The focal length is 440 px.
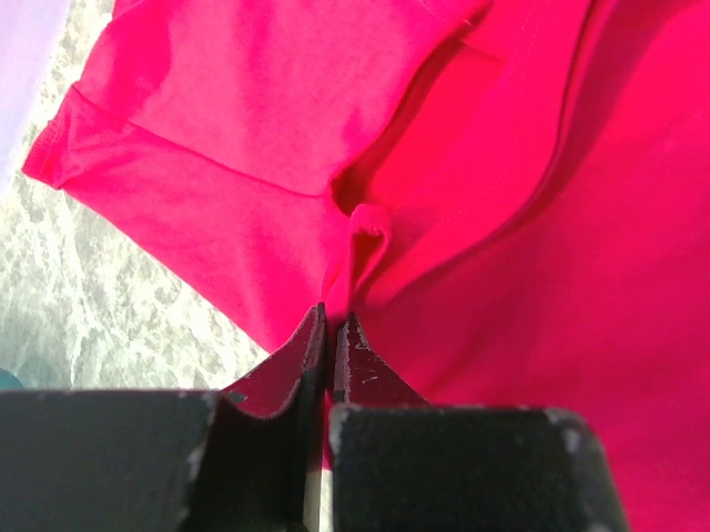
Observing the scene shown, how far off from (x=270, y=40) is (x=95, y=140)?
0.138 metres

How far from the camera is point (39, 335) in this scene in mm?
350

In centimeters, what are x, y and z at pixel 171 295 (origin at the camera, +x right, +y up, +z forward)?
(-11.9, -1.7, 28.2)

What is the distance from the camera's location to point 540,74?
0.154 metres

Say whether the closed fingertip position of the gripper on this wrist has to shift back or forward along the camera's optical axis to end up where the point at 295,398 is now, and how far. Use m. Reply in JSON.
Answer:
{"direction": "back", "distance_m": 0.072}

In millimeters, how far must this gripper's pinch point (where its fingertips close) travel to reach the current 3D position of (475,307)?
62

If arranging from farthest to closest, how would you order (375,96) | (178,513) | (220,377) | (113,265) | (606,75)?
(113,265), (220,377), (375,96), (606,75), (178,513)

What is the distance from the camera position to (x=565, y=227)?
166mm

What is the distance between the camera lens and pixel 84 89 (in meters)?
0.273

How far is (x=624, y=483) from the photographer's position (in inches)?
6.51

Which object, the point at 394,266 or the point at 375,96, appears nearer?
the point at 394,266

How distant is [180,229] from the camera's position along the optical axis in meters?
0.262

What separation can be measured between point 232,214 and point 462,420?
8.82 inches

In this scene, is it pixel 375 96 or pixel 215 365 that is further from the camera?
pixel 215 365

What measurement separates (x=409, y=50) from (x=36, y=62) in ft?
1.034

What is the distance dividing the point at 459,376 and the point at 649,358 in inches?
2.77

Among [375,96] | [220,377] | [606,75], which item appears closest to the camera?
[606,75]

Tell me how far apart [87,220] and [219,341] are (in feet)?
0.499

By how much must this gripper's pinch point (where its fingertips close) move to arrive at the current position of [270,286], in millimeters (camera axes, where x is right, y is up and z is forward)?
(-37, 8, 77)

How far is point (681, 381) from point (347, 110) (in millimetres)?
178

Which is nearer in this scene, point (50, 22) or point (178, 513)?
point (178, 513)

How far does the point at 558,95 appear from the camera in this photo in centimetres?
15.3

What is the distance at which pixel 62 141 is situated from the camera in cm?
29.3

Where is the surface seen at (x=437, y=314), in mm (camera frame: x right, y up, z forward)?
(35, -19, 180)

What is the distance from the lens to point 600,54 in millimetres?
150

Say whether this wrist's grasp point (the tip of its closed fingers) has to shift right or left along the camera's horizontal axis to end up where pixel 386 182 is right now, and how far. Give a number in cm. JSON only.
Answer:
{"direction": "right", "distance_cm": 2.2}

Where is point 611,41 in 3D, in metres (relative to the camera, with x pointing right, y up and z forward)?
(0.090, 0.079, 0.149)
